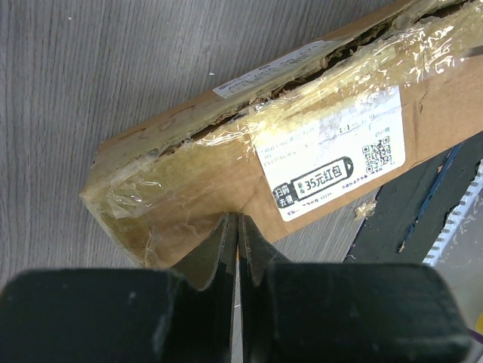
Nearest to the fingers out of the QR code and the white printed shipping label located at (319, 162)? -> The white printed shipping label
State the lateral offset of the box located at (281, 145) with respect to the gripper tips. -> 2.1 cm to the right
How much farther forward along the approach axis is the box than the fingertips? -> 1.9 cm
